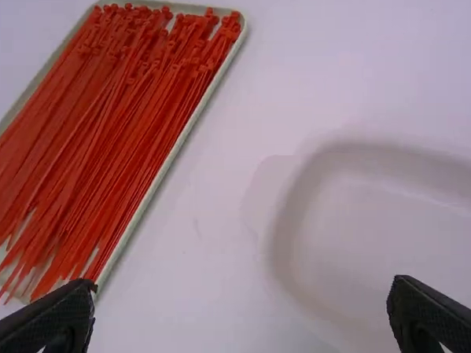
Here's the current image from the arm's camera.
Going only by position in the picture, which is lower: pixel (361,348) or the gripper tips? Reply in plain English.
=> In the picture, pixel (361,348) appears lower than the gripper tips.
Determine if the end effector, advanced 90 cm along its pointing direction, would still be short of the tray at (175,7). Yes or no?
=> no
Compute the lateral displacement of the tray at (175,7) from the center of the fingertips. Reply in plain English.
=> To line the gripper up with the tray at (175,7), it needs to move 87 mm left.
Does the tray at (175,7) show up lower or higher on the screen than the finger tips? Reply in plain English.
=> The tray at (175,7) is higher in the image.
